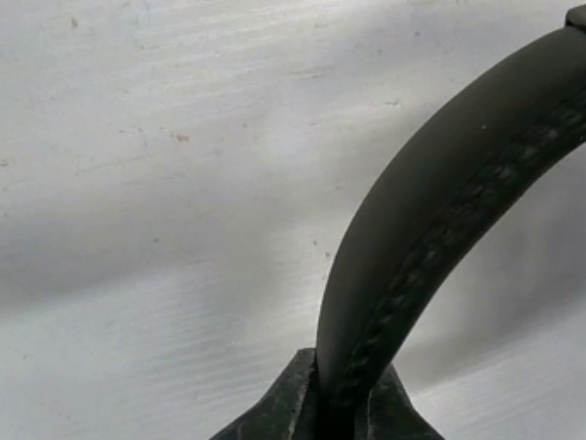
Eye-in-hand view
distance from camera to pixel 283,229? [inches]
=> 7.6in
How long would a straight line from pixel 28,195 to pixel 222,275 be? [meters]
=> 0.054m
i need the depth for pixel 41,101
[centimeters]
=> 16.5cm
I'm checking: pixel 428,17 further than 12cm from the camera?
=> yes
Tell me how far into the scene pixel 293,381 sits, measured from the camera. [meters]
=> 0.121m
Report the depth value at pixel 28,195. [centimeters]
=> 17.3cm
